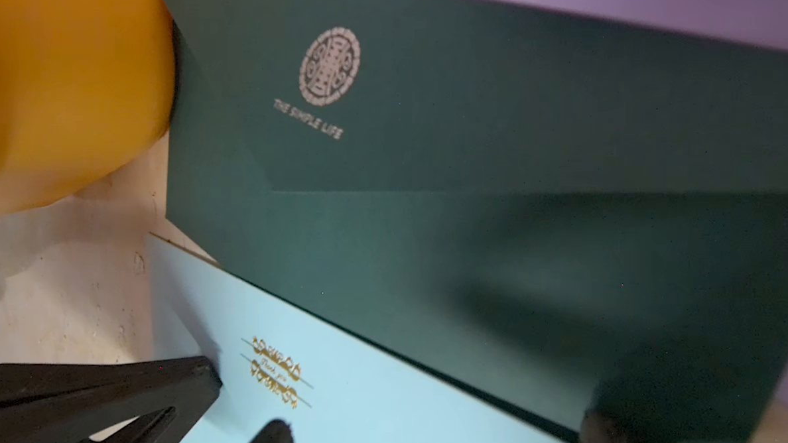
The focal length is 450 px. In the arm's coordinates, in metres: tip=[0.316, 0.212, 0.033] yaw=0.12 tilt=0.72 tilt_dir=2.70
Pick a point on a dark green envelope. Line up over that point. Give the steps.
Dark green envelope: pixel (507, 232)
Going straight down, the gripper lands at: (493, 395)
Offset right in the image ≈ 0.004 m
Offset up in the image ≈ 0.040 m
Image right, in the arm's axes = (cos(yaw), sin(yaw)) = (cos(0.12), sin(0.12)) = (0.993, 0.120)
Image up, in the arm's axes = (-sin(yaw), cos(yaw)) = (-0.120, 0.993)
Move = offset right × image right + offset up × image up = 0.004 × (0.993, 0.120) + 0.040 × (-0.120, 0.993) = (-0.001, 0.040) m
Goal = tip + move = (0.316, 0.212) + (-0.001, 0.040) = (0.315, 0.252) m
Length of the move = √((-0.001)² + 0.040²) = 0.040 m
Lined up already (within 0.02 m)? 0.040 ≥ 0.02, so no
